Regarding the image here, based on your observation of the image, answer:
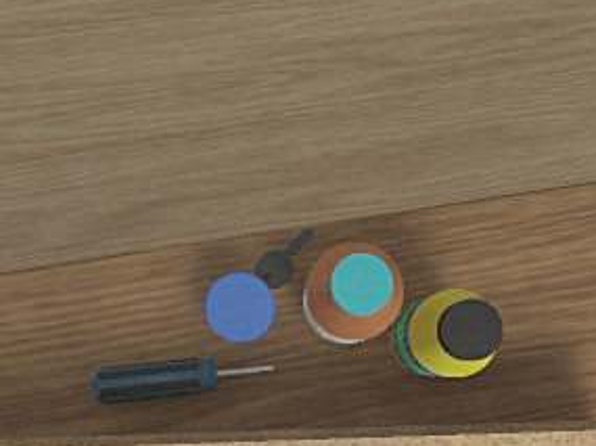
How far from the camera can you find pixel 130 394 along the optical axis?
1.649ft

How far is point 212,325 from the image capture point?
0.51 metres

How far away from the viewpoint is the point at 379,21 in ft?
4.86

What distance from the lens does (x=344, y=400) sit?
0.52 m

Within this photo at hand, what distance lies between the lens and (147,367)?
50.7 cm
